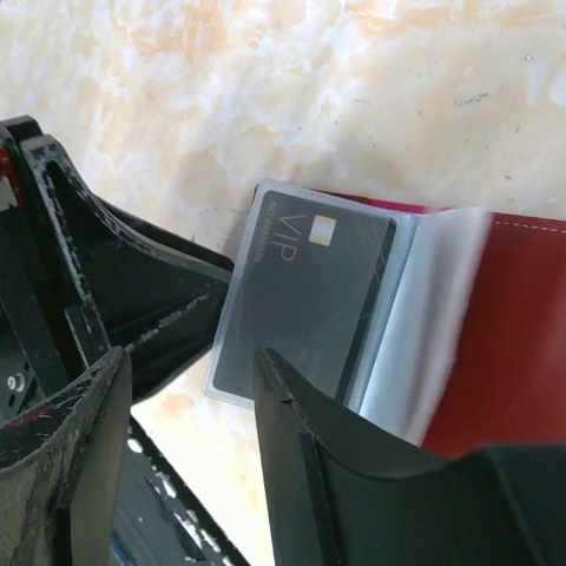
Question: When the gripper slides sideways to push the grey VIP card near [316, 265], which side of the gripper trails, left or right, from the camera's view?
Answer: left

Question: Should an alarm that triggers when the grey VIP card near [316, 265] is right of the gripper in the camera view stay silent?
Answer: no

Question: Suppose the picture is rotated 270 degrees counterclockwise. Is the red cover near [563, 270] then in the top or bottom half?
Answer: bottom

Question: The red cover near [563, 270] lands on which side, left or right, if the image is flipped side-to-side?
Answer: left

